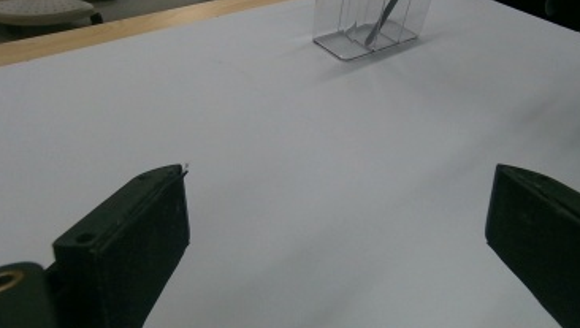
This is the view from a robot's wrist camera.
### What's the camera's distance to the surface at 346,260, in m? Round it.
0.20

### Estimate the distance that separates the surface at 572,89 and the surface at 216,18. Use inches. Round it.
16

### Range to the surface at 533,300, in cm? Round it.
19

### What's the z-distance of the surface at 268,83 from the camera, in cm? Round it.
33

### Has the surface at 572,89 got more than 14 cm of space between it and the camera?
Yes.

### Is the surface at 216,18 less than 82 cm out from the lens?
Yes.

